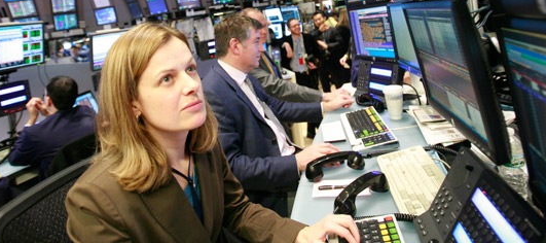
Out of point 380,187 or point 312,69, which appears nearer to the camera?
point 380,187

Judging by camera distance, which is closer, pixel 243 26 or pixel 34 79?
pixel 243 26

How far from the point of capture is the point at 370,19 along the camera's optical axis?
2062mm

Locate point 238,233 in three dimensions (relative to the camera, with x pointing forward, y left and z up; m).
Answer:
(1.25, 0.12, -0.39)

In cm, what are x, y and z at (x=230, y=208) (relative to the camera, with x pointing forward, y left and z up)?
(126, 15, -31)

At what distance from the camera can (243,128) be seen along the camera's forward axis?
1808 mm

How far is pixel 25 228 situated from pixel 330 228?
0.74 meters

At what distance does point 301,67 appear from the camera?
5774mm

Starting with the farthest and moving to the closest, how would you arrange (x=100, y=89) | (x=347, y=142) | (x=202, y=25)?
(x=202, y=25) → (x=347, y=142) → (x=100, y=89)

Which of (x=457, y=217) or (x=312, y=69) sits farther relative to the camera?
(x=312, y=69)

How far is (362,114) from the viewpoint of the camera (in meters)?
1.74

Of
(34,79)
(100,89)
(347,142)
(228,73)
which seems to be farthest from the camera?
(34,79)

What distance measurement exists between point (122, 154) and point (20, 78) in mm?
3230

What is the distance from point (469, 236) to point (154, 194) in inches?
29.3

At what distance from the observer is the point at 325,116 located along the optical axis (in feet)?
6.78

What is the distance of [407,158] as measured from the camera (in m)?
1.20

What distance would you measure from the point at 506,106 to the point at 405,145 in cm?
39

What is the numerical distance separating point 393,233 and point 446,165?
15.5 inches

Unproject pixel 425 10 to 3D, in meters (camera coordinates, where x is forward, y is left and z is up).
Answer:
(1.01, -0.44, 0.32)

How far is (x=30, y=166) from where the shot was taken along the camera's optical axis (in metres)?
2.50

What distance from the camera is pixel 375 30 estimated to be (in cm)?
207

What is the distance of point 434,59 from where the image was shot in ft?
3.67

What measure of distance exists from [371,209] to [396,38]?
1079 mm
